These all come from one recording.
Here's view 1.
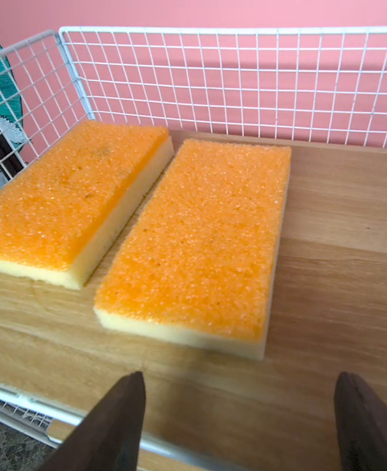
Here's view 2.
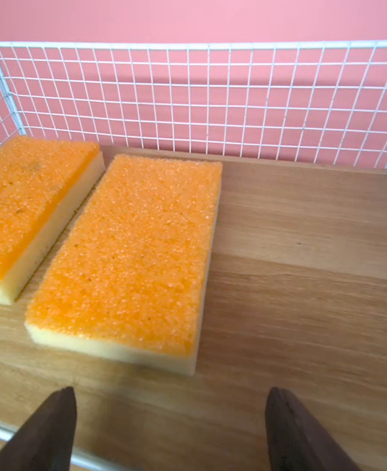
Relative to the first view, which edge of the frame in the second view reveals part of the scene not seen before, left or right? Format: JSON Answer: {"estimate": "right"}
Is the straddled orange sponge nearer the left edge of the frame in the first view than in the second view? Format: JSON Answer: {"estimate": "no"}
